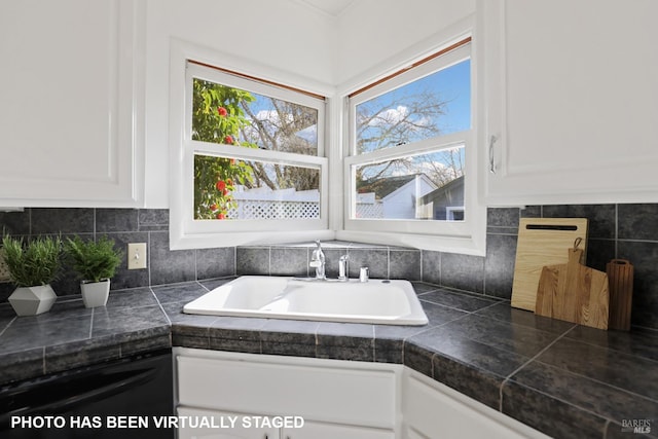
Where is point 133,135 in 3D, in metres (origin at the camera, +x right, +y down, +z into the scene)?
(-0.74, -0.32, 1.16)

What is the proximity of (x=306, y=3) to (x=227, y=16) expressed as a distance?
56 centimetres

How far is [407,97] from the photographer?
5.78ft

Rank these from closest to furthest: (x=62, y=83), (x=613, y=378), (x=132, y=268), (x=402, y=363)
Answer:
(x=613, y=378) < (x=402, y=363) < (x=62, y=83) < (x=132, y=268)

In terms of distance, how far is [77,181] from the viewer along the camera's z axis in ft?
3.49

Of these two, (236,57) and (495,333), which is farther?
(236,57)

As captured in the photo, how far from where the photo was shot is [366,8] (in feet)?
6.07

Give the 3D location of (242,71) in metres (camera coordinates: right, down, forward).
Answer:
(-0.49, -0.83, 1.72)

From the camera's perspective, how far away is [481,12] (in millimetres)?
1074

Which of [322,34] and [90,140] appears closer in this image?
[90,140]

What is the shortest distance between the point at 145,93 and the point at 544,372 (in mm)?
1745

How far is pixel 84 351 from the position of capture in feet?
2.84

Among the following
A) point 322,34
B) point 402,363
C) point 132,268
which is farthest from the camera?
point 322,34

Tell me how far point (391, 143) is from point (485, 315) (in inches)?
44.0

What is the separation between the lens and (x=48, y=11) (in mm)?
1018

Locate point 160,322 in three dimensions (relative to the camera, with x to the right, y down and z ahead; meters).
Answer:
(-0.56, 0.34, 1.02)

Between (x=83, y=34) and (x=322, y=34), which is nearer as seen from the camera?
(x=83, y=34)

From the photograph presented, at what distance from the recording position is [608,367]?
2.30 feet

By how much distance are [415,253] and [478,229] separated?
1.14 feet

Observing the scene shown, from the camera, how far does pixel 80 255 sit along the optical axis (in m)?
1.18

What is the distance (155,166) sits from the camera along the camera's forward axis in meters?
1.48

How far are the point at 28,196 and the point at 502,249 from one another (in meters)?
1.71

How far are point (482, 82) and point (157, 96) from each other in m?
1.47
